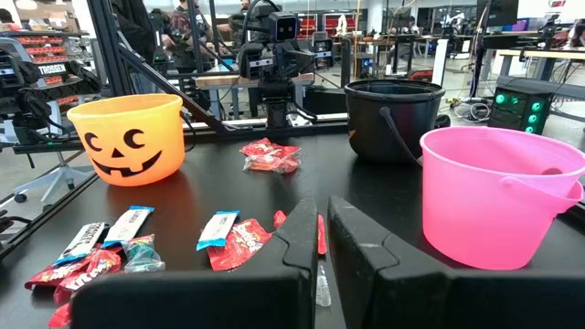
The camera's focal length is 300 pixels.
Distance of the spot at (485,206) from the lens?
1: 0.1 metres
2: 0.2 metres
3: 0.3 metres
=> 3
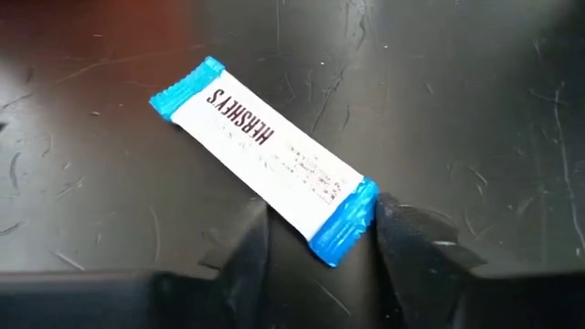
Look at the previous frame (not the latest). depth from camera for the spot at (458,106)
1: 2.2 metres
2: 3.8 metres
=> 2
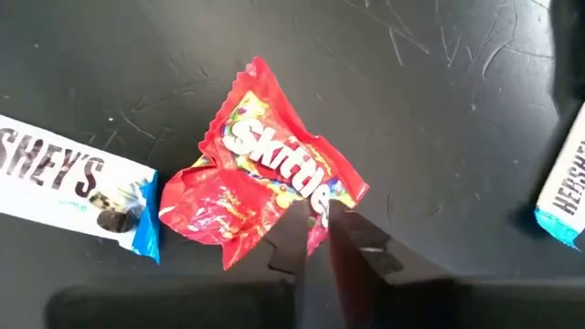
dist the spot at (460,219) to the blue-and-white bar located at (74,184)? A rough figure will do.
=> 0.2 metres
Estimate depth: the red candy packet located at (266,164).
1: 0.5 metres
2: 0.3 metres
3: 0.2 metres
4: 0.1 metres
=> 4
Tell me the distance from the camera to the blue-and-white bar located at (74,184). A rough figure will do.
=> 0.1 metres
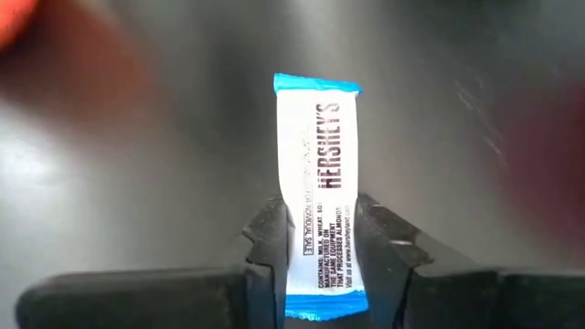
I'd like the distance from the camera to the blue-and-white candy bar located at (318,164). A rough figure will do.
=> 0.1 metres
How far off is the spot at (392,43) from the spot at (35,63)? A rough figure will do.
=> 0.3 metres
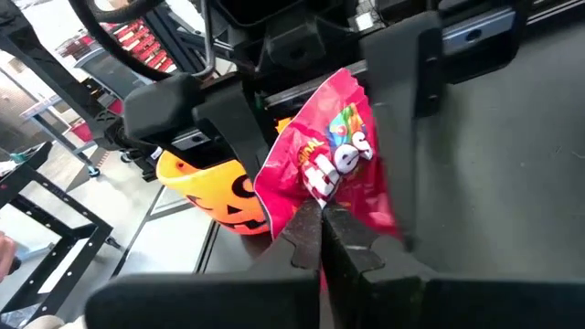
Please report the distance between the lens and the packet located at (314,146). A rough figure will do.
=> 0.1 metres
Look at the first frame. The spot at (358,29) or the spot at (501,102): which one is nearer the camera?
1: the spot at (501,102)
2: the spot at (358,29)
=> 1
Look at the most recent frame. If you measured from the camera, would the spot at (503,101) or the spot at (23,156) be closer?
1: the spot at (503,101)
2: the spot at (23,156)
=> 1
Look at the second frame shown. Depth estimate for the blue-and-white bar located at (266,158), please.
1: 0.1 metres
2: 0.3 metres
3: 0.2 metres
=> 1
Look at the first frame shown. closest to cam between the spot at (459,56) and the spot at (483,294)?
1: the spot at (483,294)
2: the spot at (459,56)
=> 1
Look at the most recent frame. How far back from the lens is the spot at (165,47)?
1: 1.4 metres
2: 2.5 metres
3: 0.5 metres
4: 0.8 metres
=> 3
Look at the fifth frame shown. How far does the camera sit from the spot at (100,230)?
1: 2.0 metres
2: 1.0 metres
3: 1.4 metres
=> 1
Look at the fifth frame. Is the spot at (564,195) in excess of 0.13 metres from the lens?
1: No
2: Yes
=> 2
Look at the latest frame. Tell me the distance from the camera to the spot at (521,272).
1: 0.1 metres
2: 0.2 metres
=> 2
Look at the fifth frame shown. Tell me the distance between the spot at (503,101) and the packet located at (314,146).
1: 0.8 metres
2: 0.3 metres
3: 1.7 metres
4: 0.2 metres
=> 2
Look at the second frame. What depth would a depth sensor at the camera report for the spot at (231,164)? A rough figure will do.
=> 0.1 metres
